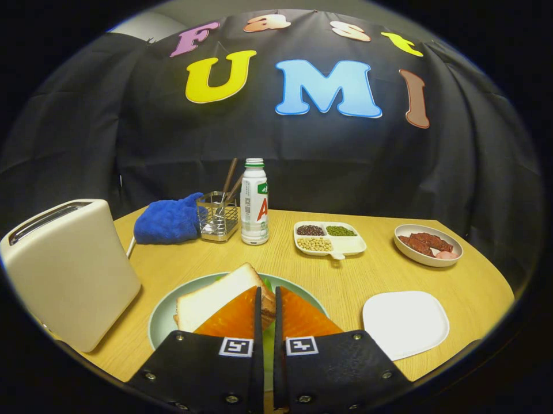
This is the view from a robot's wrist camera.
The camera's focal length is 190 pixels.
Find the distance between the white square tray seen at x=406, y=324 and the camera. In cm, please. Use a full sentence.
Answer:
Seen from the camera, the white square tray seen at x=406, y=324 lies at a depth of 15.5 cm.
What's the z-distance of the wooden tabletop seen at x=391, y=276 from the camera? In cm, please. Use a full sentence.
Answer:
The range from the camera to the wooden tabletop seen at x=391, y=276 is 27.9 cm.
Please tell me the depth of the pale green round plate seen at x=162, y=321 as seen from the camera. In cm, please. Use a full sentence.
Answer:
Along the camera's viewing axis, the pale green round plate seen at x=162, y=321 is 14.8 cm out.
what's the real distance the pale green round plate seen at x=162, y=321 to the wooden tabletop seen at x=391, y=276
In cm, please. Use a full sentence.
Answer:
The Euclidean distance from the pale green round plate seen at x=162, y=321 to the wooden tabletop seen at x=391, y=276 measures 37.1 cm.
